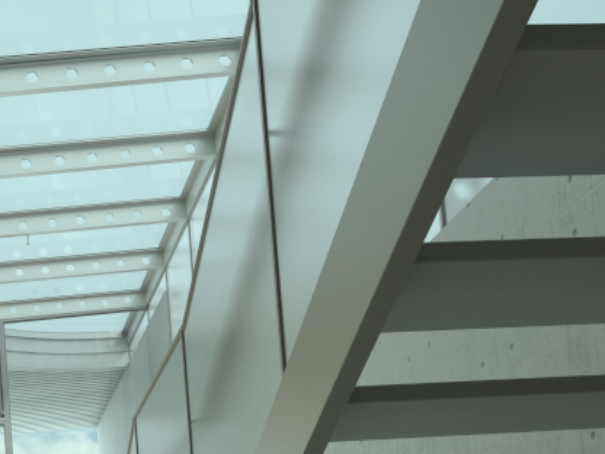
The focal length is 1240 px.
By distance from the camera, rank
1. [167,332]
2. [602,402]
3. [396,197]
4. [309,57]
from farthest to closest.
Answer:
[167,332] → [602,402] → [309,57] → [396,197]

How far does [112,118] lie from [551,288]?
8.94 meters

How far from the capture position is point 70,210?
43.5 feet

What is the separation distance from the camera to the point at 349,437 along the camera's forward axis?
10.6ft

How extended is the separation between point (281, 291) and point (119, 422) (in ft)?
43.7

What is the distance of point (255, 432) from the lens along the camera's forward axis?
3.42 metres

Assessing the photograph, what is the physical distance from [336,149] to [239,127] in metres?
0.94

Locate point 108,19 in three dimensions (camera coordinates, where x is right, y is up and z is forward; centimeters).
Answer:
(-142, 144, 963)

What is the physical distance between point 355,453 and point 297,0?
503cm

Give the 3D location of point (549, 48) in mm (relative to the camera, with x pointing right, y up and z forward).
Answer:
(357, 242, 2062)

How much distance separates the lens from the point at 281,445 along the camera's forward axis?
306 cm

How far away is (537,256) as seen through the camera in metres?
2.50

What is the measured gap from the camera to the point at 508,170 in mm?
2505

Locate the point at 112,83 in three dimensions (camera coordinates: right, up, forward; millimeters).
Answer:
(-1465, 1060, 10097)

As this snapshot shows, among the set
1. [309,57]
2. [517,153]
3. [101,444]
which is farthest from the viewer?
[101,444]

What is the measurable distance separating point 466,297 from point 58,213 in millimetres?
10917

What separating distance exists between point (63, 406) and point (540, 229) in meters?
11.5

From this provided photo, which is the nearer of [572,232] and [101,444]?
[572,232]

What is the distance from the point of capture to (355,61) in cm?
259

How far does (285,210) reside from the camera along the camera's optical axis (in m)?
3.10

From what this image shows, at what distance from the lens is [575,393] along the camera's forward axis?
9.75 ft

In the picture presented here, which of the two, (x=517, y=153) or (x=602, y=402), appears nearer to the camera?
(x=517, y=153)

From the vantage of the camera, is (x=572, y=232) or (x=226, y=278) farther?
(x=572, y=232)
